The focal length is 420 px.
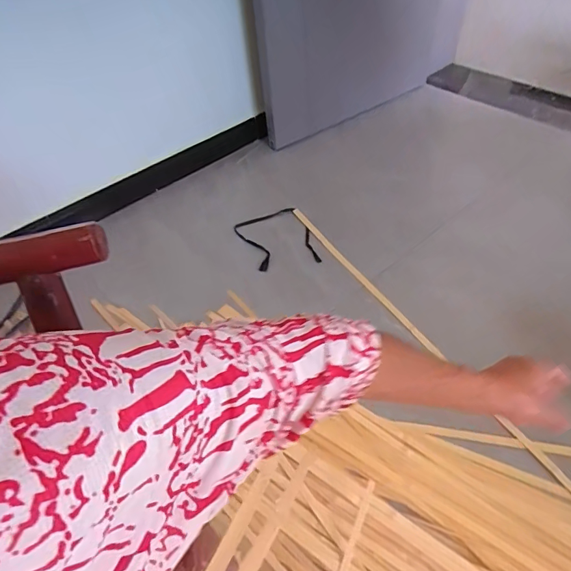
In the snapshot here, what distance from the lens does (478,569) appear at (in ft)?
2.211

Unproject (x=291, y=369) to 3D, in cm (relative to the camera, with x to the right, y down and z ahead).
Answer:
(0.4, 5.9, 29.7)

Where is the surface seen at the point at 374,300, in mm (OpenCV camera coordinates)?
(238, 41, 1129)

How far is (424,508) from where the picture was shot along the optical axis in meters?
0.751

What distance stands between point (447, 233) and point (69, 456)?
1.236 m

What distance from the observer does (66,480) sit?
0.464ft

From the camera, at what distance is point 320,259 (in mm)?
1224

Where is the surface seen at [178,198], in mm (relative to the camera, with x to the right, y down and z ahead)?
(-352, -287, 1386)

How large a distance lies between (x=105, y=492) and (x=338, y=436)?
719 millimetres

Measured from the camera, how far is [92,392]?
0.163 meters

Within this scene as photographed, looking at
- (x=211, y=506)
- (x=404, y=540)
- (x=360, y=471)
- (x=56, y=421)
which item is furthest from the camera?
(x=360, y=471)

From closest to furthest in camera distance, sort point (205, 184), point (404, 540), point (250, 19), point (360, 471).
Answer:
point (404, 540)
point (360, 471)
point (250, 19)
point (205, 184)

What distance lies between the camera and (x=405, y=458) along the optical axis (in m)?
0.821

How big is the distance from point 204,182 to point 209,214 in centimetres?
15.4

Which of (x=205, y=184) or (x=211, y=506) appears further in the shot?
(x=205, y=184)

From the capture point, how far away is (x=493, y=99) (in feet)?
5.737

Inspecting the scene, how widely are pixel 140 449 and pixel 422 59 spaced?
189.2cm

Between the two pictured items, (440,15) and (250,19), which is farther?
(440,15)

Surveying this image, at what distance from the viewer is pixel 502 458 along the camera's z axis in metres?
0.808

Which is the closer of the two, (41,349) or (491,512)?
(41,349)

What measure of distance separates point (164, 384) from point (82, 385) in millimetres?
40

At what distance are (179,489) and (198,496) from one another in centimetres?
2.2

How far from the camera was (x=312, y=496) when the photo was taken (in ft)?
2.455
